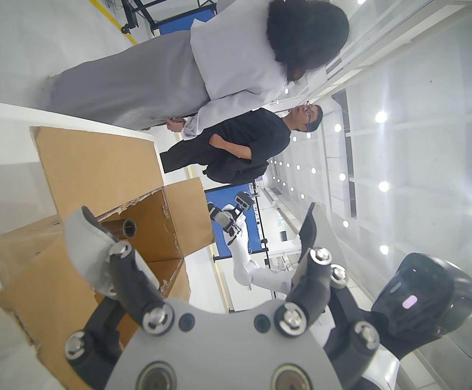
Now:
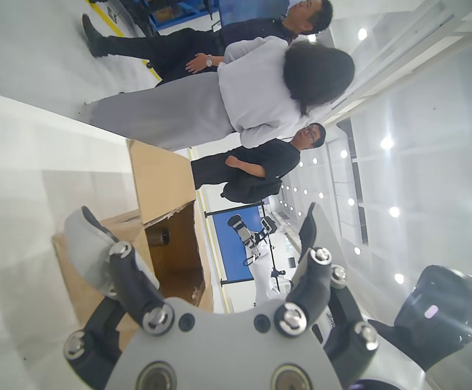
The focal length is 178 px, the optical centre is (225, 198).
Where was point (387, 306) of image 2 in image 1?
[371, 275]
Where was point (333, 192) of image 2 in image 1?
[325, 167]
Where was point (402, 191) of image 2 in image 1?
[393, 166]
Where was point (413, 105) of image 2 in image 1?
[410, 76]
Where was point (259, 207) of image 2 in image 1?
[250, 184]
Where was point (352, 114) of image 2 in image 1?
[348, 85]
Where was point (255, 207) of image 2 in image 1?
[246, 185]
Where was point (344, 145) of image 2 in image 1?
[339, 119]
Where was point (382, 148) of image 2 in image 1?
[377, 122]
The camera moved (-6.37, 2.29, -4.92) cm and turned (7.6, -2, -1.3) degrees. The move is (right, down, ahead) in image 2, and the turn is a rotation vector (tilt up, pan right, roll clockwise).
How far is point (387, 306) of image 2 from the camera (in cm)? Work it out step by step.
Same point in image 1: (371, 275)
Lens distortion: too large to triangulate
Depth: about 405.9 cm
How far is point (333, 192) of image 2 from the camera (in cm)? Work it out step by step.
Same point in image 1: (325, 167)
Lens distortion: small
With the camera's turn undone = (325, 167) rotated by (-7.6, 2, 1.3) degrees = (332, 193)
Shift in x = 332 - 333 = -1 px, too small to triangulate
Depth: about 573.1 cm
